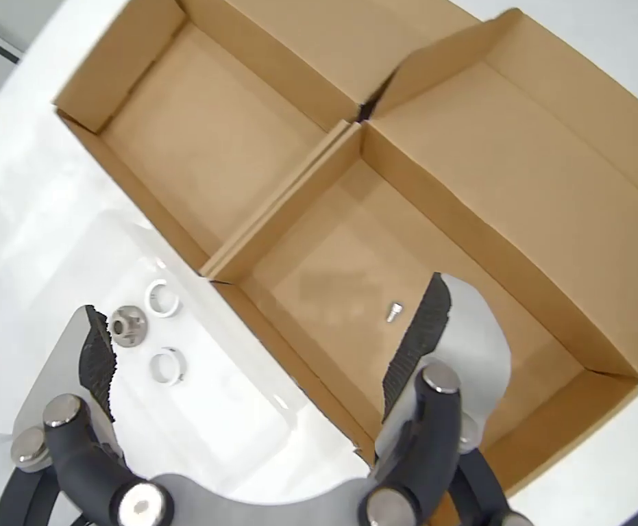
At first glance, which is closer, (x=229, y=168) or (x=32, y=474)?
(x=32, y=474)

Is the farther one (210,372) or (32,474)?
(210,372)

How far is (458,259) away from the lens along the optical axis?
13.86 inches

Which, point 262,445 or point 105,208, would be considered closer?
point 262,445

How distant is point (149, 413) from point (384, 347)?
31.0 centimetres

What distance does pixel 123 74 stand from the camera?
0.411m

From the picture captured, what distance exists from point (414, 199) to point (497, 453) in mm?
257

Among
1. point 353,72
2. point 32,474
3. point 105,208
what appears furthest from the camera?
point 105,208

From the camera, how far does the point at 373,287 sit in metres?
0.362

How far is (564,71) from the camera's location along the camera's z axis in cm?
38.2

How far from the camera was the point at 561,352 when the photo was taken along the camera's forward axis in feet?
1.078

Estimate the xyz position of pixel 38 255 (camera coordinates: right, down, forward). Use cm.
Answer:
(-43.5, -1.4, 44.5)

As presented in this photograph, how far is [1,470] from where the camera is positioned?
0.350 m

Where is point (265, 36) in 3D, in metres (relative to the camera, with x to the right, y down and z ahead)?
(-0.059, -0.240, 0.350)

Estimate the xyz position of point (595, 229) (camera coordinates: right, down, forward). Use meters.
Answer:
(0.244, -0.030, 0.315)

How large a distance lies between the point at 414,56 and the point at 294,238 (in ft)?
0.669

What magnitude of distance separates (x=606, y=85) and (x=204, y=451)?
615 millimetres

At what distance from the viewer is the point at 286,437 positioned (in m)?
0.362

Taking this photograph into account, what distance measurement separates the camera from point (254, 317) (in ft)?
1.125

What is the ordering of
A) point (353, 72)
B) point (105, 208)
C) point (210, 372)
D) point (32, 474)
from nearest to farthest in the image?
1. point (32, 474)
2. point (353, 72)
3. point (210, 372)
4. point (105, 208)

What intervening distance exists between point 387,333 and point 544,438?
0.523ft

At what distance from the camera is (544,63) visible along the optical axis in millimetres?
385

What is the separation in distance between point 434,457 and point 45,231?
0.589 metres
